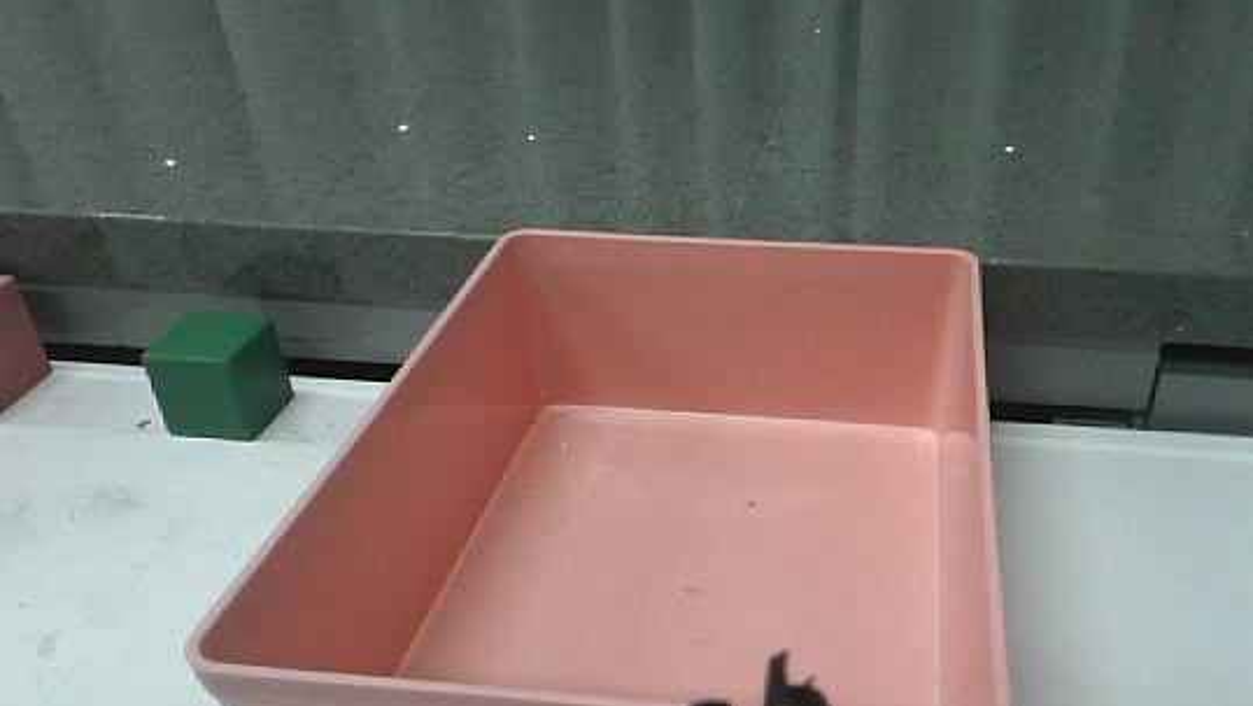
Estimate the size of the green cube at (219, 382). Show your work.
Real span ≈ 7.1 cm
Edge pixels: (199, 314), (237, 439)
Span in the image = √((237 − 199)² + (439 − 314)²) = 131 px
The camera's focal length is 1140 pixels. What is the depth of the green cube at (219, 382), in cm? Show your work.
Depth = focal length × real span / span in the image = 1140 × 7.1 / 131 = 61.8 cm
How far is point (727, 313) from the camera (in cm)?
58.0
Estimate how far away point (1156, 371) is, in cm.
60.0
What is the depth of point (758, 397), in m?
0.61
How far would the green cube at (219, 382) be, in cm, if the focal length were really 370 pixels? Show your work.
Depth = focal length × real span / span in the image = 370 × 7.1 / 131 = 20.1 cm
